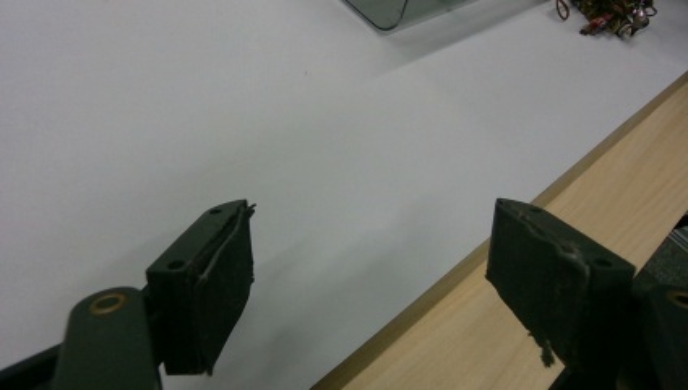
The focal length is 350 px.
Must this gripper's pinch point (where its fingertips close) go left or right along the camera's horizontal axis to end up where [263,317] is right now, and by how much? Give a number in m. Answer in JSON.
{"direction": "left", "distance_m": 0.035}

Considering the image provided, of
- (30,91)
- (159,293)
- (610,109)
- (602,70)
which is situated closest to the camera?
(159,293)

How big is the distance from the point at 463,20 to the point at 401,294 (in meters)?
0.173

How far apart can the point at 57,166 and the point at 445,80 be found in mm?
173

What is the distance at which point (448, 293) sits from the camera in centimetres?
14.6

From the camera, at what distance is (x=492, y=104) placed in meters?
0.180

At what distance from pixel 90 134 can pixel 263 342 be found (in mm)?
104

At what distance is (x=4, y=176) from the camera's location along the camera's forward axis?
12.1 cm

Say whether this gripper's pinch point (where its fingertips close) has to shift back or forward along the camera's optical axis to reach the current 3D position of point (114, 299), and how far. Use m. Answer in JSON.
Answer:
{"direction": "back", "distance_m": 0.053}

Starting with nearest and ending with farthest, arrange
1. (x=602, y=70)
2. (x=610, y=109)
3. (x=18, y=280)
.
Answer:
(x=18, y=280), (x=610, y=109), (x=602, y=70)

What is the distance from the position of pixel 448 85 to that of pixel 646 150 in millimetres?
129

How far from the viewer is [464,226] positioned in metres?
0.140

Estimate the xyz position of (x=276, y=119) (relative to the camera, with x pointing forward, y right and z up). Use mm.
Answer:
(153, -29, 33)

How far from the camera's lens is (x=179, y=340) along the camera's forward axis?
0.064 m

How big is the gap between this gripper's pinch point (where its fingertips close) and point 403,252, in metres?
0.025

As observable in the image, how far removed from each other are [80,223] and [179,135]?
0.154 ft

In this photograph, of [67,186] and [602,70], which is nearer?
[67,186]

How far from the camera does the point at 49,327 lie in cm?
10.1

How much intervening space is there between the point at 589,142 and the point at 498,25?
9.4 cm

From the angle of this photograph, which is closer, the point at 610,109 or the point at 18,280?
the point at 18,280

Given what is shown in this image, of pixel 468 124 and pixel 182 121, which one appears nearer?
pixel 182 121

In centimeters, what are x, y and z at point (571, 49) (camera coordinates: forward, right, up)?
(22.0, 14.3, 9.2)

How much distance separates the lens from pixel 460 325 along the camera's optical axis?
0.139m

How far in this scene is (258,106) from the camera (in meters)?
0.156

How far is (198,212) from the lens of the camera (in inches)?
4.99

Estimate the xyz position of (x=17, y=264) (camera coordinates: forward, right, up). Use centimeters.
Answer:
(10.8, -10.1, -2.1)

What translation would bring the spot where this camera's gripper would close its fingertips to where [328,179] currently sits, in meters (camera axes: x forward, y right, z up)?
(0.028, -0.016, 0.014)
